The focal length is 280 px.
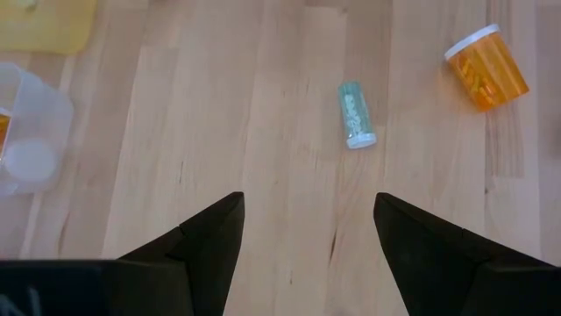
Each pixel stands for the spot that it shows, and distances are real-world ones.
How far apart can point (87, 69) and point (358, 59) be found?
0.314m

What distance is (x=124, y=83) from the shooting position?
1.065 ft

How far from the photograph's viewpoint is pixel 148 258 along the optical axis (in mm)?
61

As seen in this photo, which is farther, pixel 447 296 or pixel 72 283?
pixel 447 296

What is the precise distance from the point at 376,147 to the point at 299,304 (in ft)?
0.555

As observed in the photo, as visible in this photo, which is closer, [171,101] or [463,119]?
[463,119]

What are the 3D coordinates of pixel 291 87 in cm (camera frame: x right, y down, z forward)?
(0.9, -7.9, 30.3)

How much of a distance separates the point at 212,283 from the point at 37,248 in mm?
340

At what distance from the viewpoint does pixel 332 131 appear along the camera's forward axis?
0.291 m

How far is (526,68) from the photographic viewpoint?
0.280 m

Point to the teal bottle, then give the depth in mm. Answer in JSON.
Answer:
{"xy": [356, 114], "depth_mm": 276}

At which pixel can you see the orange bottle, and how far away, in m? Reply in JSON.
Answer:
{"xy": [486, 67], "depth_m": 0.252}

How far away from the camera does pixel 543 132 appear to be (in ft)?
0.883

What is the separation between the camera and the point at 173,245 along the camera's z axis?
0.219 feet

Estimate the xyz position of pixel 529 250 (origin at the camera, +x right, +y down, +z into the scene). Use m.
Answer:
(0.223, 0.081, 0.254)

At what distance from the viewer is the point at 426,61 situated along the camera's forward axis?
29.2 cm

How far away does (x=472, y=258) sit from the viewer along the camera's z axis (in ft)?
0.195

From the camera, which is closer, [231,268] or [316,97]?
[231,268]

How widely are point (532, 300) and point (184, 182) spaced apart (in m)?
0.291
